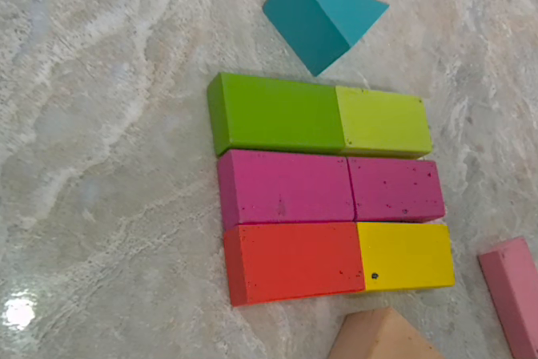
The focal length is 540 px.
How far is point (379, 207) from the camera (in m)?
0.253
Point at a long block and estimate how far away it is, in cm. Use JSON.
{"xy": [291, 260], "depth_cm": 22.1}
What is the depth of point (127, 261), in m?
0.200
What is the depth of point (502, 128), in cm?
34.6
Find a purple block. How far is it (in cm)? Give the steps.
Location: (397, 191)
Edges: (395, 159), (395, 221)
Apparent size = 221 - 159 = 62 px
Physical size ~ 3.0 cm
Distance = focal length * physical size / apparent size = 540 * 3.0 / 62 = 26.1 cm
